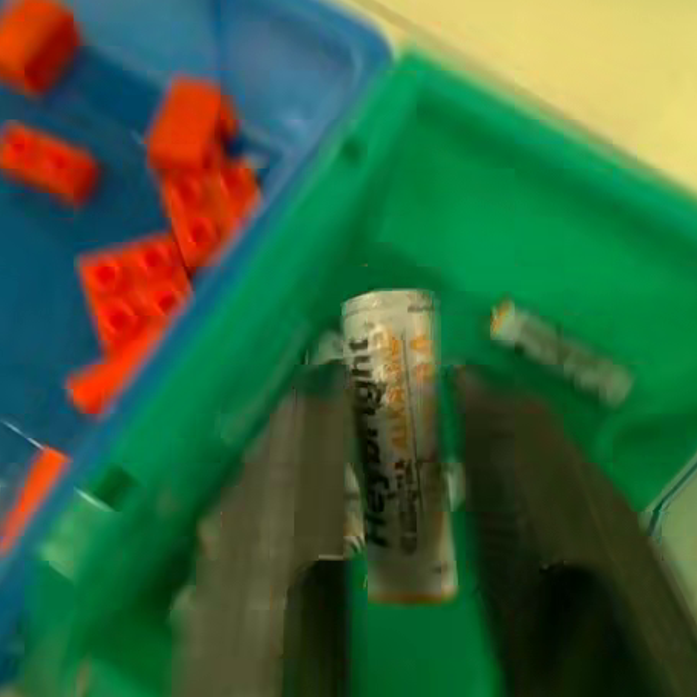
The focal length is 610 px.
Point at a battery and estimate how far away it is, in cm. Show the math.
Pixel: (397, 440)
Endpoints: (386, 291), (412, 603)
Apparent size = sqrt((412 - 386)**2 + (603 - 291)**2) = 313 px
Physical size ~ 4.9 cm
Distance = focal length * physical size / apparent size = 610 * 4.9 / 313 = 9.5 cm
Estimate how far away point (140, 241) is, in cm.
21.7
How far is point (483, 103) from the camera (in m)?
0.152
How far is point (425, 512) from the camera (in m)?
0.092
